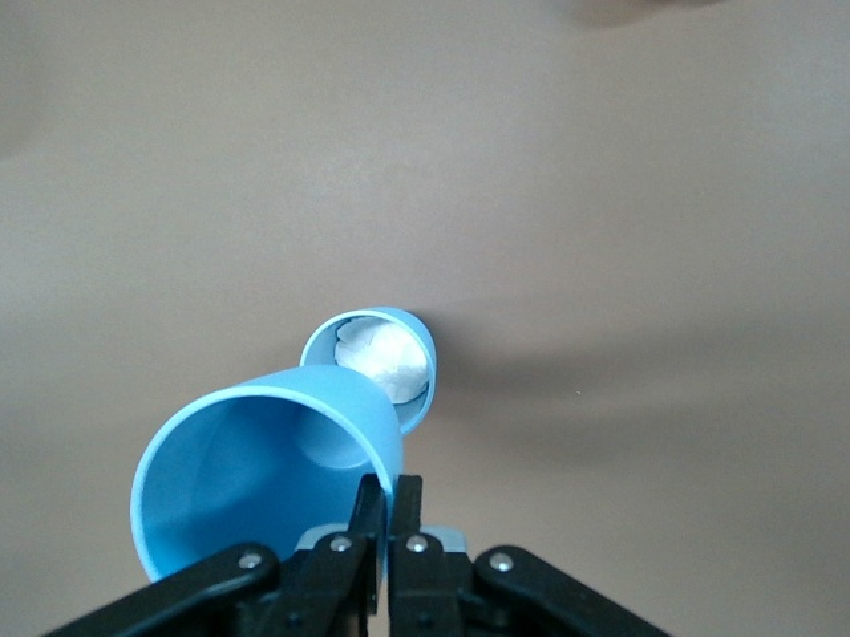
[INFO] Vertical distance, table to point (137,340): 0.0 cm
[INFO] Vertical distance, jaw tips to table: 23.6 cm
